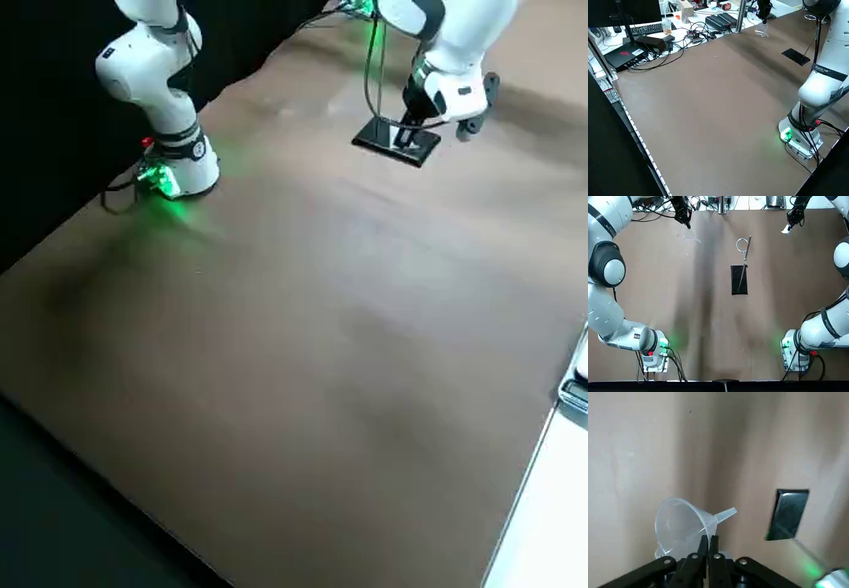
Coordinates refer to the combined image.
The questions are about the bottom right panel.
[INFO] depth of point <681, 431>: 40.1 cm
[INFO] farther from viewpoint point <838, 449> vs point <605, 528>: point <838, 449>
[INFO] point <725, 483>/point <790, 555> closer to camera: point <725, 483>
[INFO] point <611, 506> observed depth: 42.1 cm
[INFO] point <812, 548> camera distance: 69.8 cm
